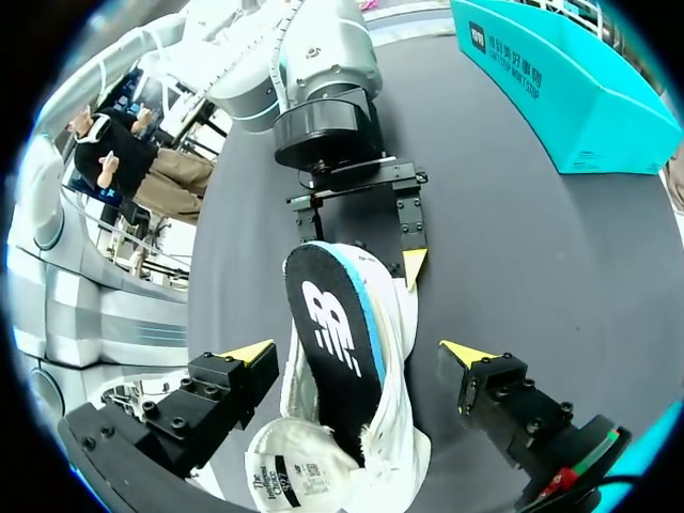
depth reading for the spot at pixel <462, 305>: 19 cm.
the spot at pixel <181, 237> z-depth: 198 cm.
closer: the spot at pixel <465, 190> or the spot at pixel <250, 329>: The spot at pixel <465, 190>.
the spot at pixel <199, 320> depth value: 34 cm.
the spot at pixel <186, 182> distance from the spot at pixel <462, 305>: 161 cm.
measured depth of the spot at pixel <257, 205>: 33 cm.
